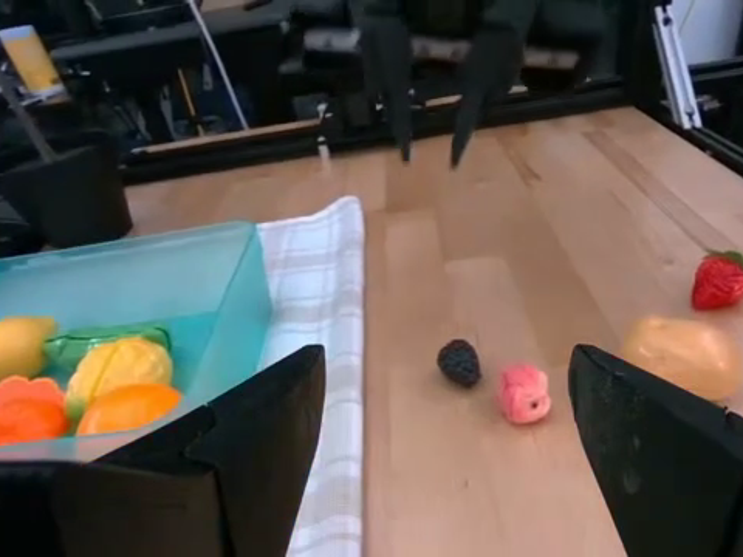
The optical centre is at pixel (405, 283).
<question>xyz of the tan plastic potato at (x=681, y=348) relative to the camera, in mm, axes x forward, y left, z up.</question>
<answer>(244, -135, -32)</answer>
